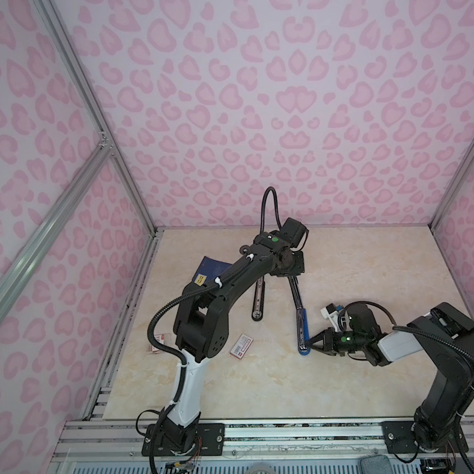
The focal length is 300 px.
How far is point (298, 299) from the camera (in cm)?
94.7
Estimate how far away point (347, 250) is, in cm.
115.7
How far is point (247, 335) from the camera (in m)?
0.919
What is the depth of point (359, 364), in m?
0.873
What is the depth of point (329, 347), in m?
0.813
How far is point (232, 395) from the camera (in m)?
0.817
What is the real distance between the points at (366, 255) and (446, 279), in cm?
28.9
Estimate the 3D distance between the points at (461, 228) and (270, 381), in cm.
88.6
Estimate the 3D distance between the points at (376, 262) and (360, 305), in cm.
35.7
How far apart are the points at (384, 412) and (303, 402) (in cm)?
21.8
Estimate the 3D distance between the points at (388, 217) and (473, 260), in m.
0.342
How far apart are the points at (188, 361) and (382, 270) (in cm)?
77.8
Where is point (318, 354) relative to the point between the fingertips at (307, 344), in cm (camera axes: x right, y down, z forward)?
3.1, 2.6, -1.4
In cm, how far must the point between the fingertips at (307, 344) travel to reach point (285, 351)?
7.1
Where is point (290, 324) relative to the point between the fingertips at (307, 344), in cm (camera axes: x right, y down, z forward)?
-4.8, -4.6, 6.0
